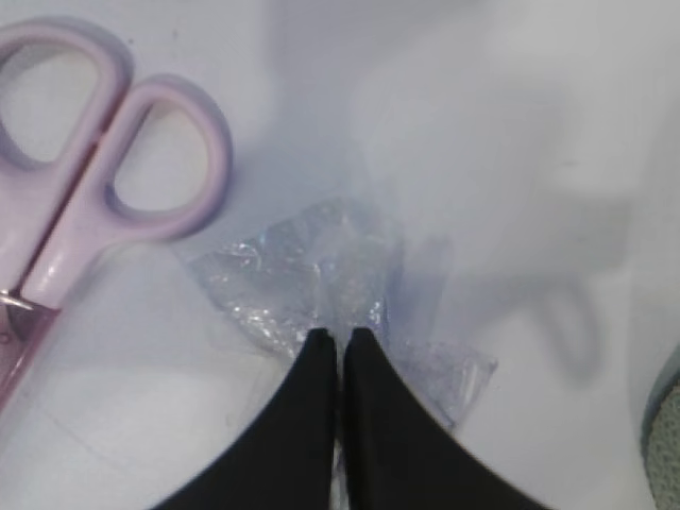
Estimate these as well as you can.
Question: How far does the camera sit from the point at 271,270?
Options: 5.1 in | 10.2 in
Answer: 5.1 in

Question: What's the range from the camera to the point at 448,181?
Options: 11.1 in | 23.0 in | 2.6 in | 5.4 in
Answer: 5.4 in

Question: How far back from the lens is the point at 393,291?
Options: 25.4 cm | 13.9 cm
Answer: 13.9 cm

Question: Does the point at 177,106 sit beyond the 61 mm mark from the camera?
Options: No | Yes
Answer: Yes

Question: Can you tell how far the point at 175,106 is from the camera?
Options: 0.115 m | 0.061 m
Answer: 0.115 m

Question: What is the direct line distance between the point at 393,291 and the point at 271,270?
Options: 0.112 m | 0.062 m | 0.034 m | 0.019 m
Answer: 0.034 m

